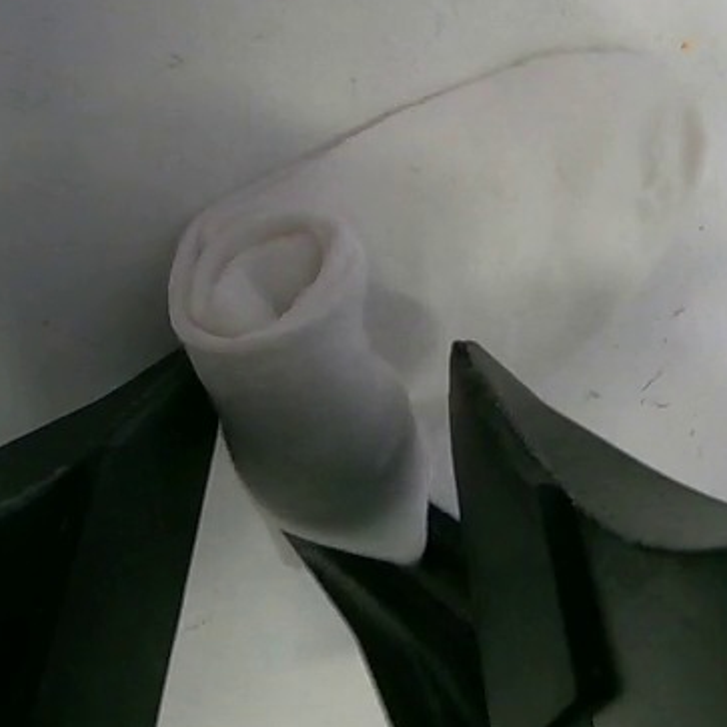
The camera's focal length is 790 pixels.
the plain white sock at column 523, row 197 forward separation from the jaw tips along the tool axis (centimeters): 3.9
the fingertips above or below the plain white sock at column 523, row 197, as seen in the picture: below
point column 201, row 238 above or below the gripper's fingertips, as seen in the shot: above
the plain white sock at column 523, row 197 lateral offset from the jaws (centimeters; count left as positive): -4.1
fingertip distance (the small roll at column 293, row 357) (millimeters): 28
